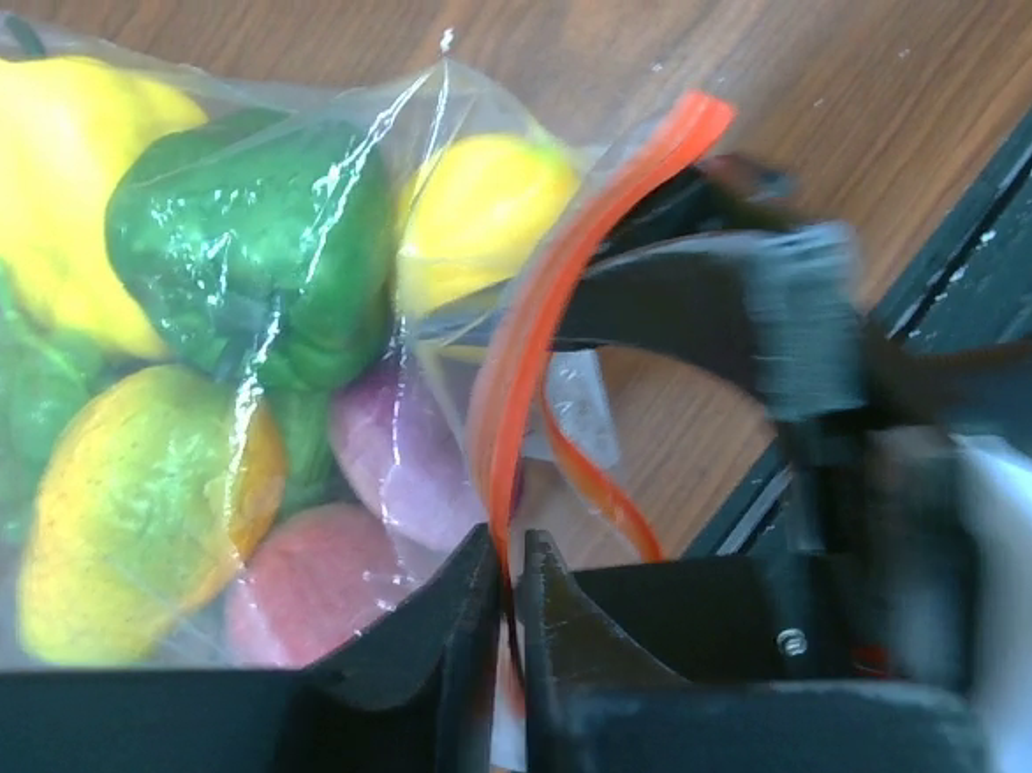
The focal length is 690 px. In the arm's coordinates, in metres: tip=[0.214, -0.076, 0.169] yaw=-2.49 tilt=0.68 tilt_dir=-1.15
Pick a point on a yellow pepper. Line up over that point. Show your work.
Yellow pepper: pixel (64, 122)
Spot straight below the gripper: (459, 417)
Error right in the picture ≈ -0.107 m
Error up in the picture ≈ 0.095 m
Picture right, in the arm's axes = (cos(yaw), sin(yaw)) = (cos(-2.49), sin(-2.49)) = (-0.795, -0.606)
Picture up, in the arm's axes = (-sin(yaw), cos(yaw)) = (0.606, -0.795)
Move = error right × picture right + error up × picture up = -0.107 × (-0.795, -0.606) + 0.095 × (0.606, -0.795) = (0.143, -0.011) m
Goal = tip + move = (0.214, -0.076) + (0.143, -0.011) = (0.357, -0.087) m
Length of the move = √(0.143² + (-0.011)²) = 0.143 m
Already lined up (within 0.02 m)? 0.143 ≥ 0.02, so no
